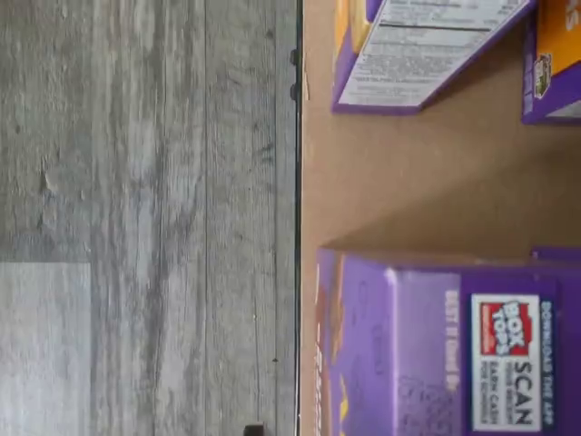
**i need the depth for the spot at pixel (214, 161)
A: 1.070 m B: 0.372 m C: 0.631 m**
B: 0.372 m

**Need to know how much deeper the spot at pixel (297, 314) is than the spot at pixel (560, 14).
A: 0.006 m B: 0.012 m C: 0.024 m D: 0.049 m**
D: 0.049 m

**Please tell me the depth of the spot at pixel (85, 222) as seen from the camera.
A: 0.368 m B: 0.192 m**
A: 0.368 m

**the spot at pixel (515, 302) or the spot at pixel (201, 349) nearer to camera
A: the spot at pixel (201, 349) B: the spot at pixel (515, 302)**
B: the spot at pixel (515, 302)

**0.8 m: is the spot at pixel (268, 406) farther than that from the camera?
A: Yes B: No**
B: No

